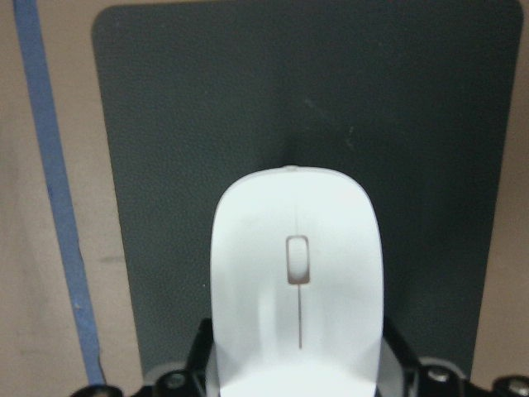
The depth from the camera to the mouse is 12.6 centimetres.
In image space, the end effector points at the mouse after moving up.
